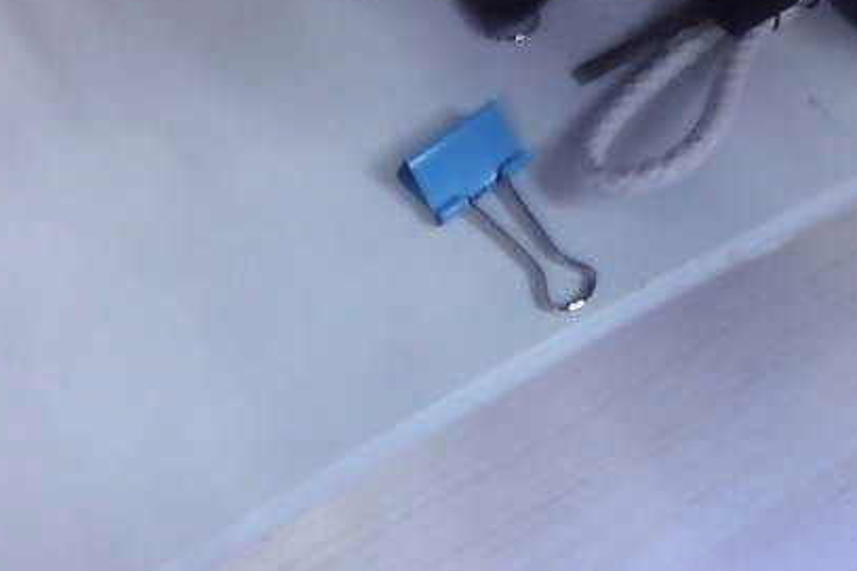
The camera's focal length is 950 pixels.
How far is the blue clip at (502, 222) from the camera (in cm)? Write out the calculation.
True span ≈ 4.5 cm
Edge pixels: (445, 133), (559, 310)
Span in the image = √((559 - 445)² + (310 - 133)²) = 211 px
Depth = focal length × true span / span in the image = 950 × 4.5 / 211 = 20.3 cm
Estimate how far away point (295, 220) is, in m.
0.20
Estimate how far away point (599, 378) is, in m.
0.27
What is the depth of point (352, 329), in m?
0.20
